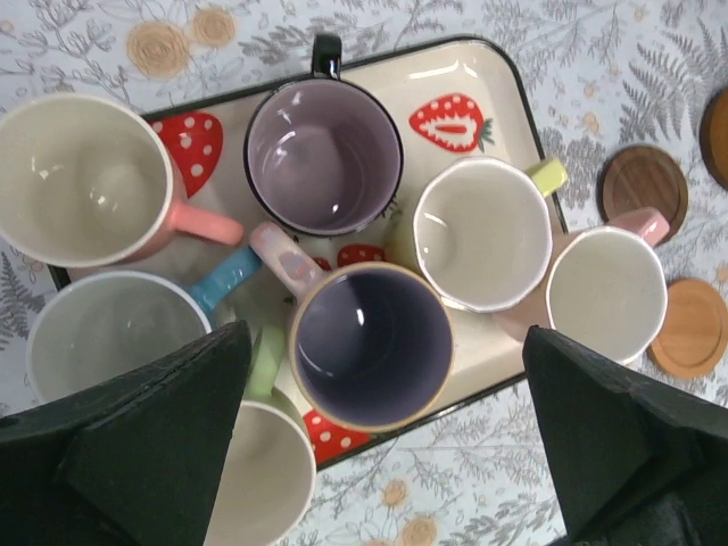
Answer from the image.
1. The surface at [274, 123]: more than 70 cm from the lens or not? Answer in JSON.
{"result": false}
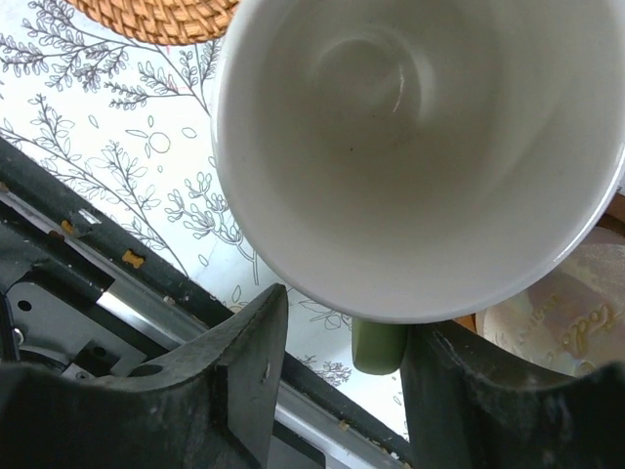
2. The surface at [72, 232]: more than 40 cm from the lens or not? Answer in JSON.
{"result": false}
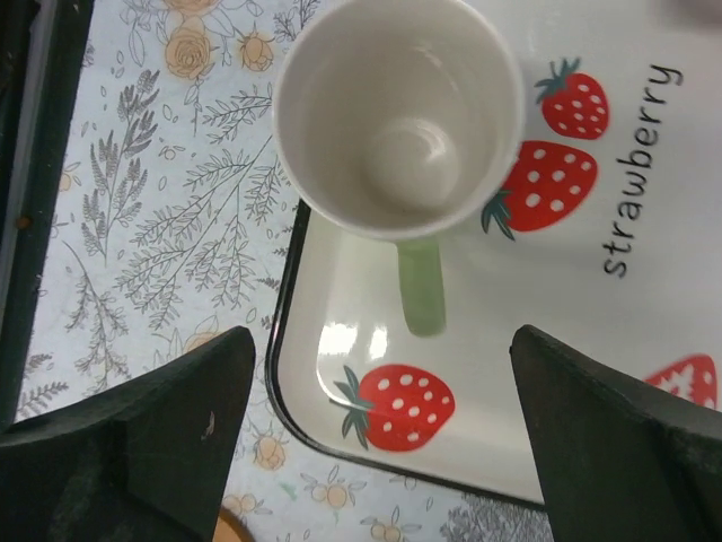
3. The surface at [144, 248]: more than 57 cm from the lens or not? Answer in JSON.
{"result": false}
